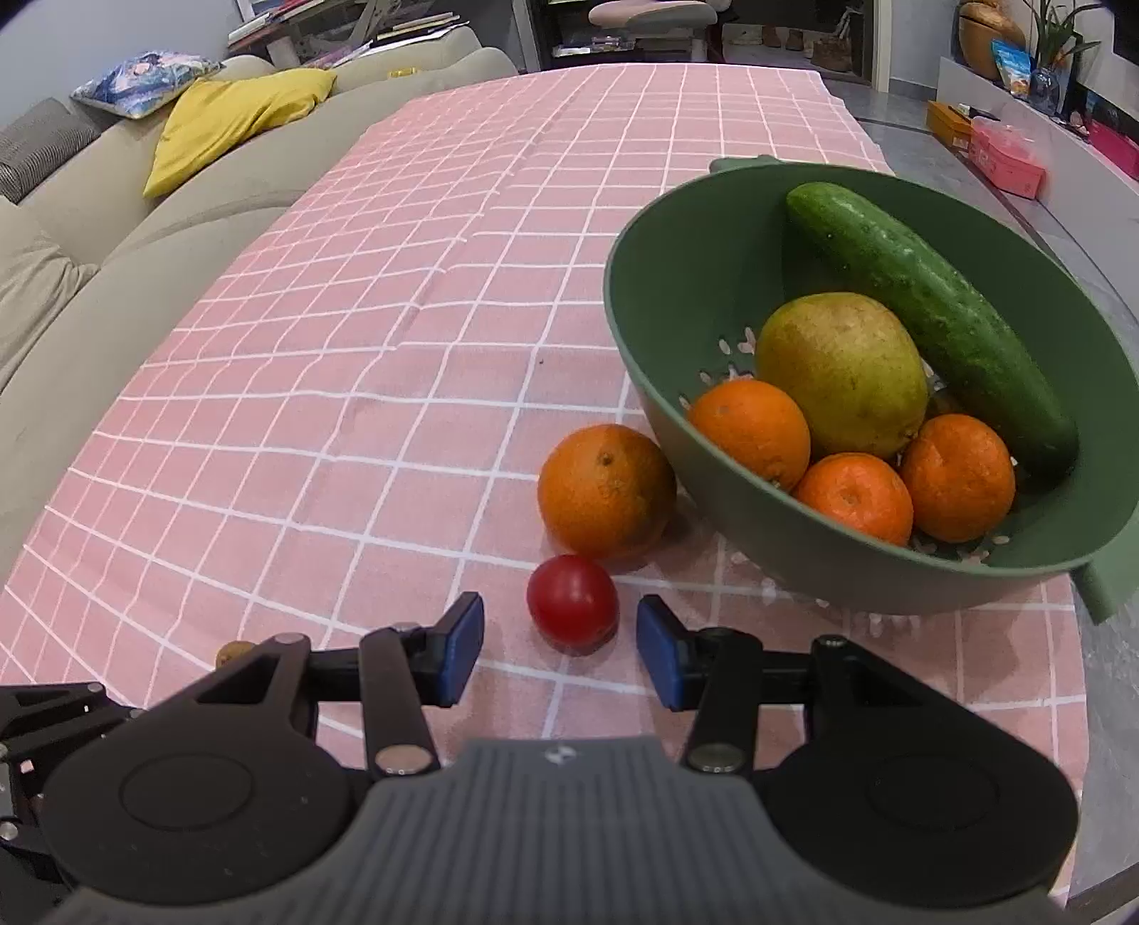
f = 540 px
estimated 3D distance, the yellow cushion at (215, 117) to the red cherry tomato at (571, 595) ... 136 cm
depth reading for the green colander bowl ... 20 cm
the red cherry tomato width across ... 3 cm
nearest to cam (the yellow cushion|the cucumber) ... The cucumber
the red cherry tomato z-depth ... 16 cm
